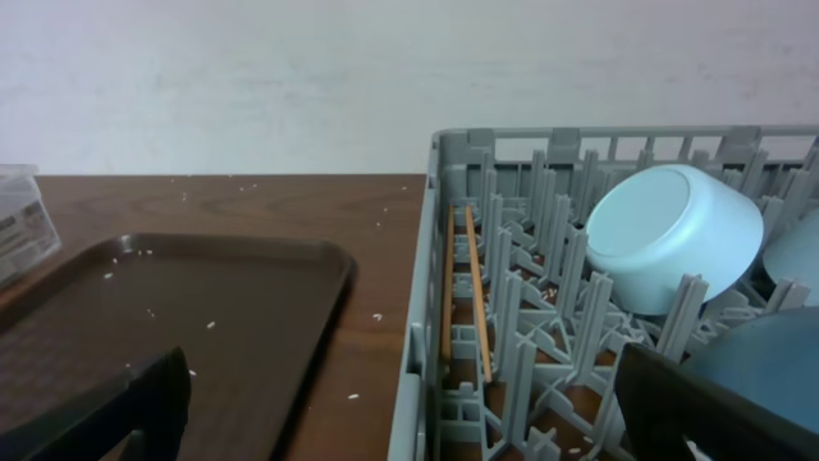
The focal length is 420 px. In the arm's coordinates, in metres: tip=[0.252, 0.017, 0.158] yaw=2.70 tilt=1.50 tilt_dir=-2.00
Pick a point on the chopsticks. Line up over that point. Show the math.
Chopsticks: at (476, 295)
Going straight down, the gripper lands: below the picture
Gap right in the picture ≈ 0.046 m
Gap up in the picture ≈ 0.215 m
Picture right, in the arm's axes = (cos(yaw), sin(yaw)) = (cos(2.70), sin(2.70)) = (-0.904, 0.427)
Picture up, in the arm's axes = (-sin(yaw), cos(yaw)) = (-0.427, -0.904)
Move = gap right × picture right + gap up × picture up = 0.046 × (-0.904, 0.427) + 0.215 × (-0.427, -0.904) = (-0.133, -0.175) m
Goal = tip + move = (0.252, 0.017) + (-0.133, -0.175) = (0.119, -0.158) m
Distance to move = √((-0.133)² + (-0.175)²) = 0.220 m
Lined up before moving (within 0.02 m)? 0.220 ≥ 0.02, so no
